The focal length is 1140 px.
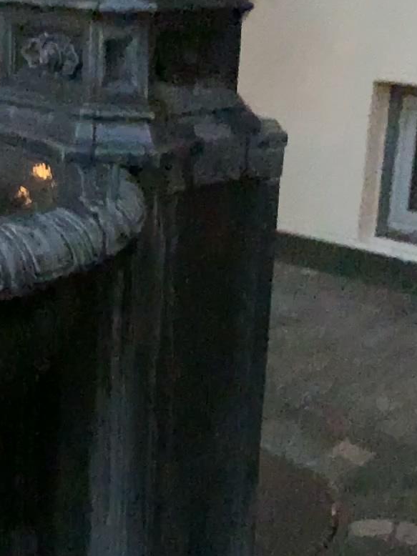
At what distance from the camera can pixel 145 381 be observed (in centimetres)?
138

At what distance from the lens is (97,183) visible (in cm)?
114

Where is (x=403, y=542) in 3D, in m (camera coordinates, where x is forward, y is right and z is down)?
(2.43, 0.40, 0.55)

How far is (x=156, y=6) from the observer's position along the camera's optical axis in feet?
4.18

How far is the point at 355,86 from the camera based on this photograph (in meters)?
4.03

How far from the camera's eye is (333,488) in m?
2.63

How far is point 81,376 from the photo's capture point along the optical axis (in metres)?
1.30

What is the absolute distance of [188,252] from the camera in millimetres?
1384

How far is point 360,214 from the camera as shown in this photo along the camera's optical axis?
414cm

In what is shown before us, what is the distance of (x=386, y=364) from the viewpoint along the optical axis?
11.0ft
